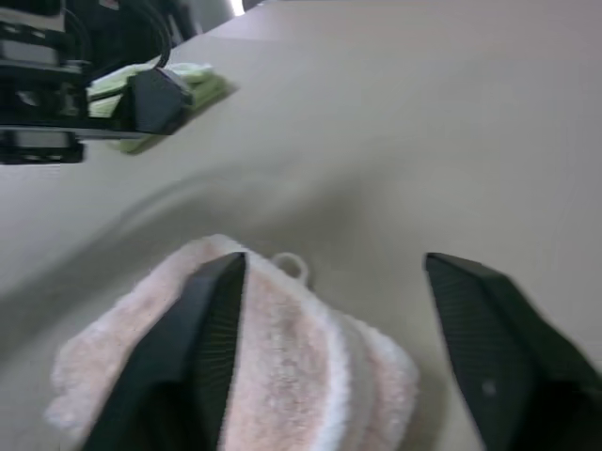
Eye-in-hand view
Query: Is the spot at pixel (434, 260) at less than 8 centimetres from the camera? (yes/no)
Result: No
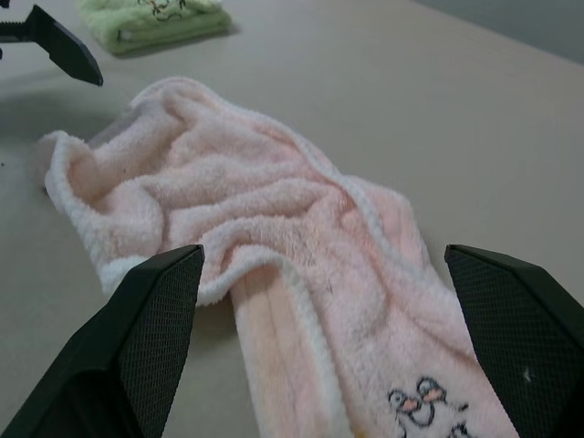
Query: Is the spot at pixel (149, 167) at less than 50 centimetres from the camera? (yes/no)
Result: Yes
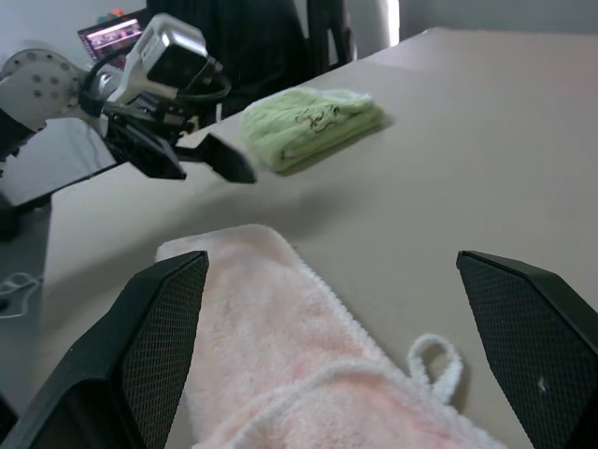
Query: Is the spot at pixel (474, 375) at less than 10 centimetres from the camera? (yes/no)
Result: No
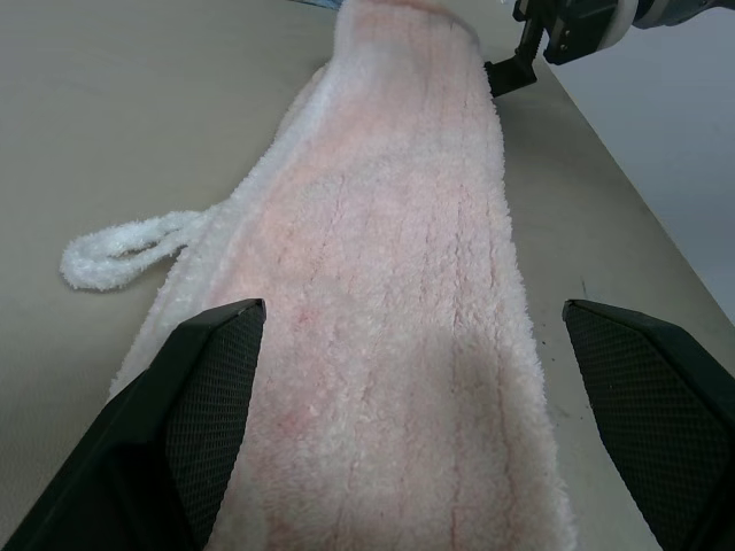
Query: Is the spot at pixel (470, 277) at less than 23 centimetres from the camera? (yes/no)
Result: Yes
